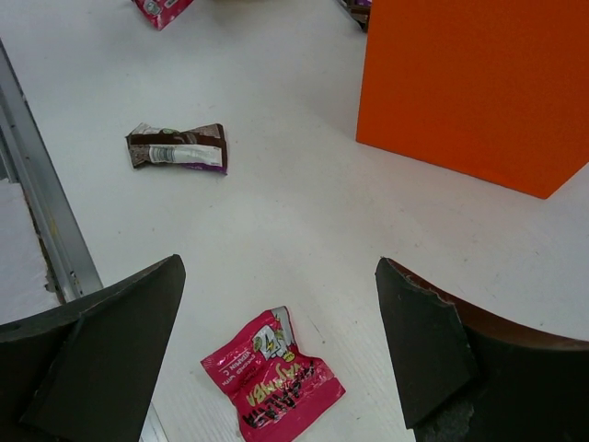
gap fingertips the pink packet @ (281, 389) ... 18.9 cm
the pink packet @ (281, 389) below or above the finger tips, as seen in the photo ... below
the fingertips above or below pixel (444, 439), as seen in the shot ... above
